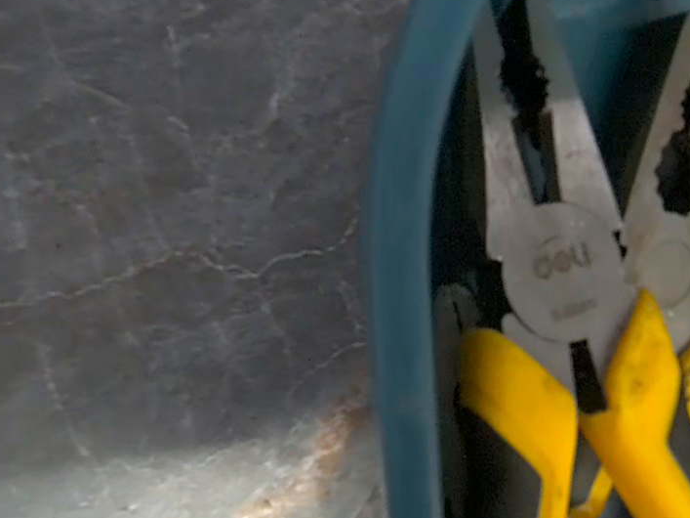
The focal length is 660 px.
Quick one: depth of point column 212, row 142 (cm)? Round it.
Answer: 12 cm
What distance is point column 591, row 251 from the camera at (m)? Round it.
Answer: 0.11 m
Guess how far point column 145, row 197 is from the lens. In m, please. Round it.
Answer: 0.12 m
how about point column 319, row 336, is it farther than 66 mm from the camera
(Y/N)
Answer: Y
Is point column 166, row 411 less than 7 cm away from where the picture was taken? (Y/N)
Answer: N
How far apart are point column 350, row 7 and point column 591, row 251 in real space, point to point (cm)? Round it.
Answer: 6 cm
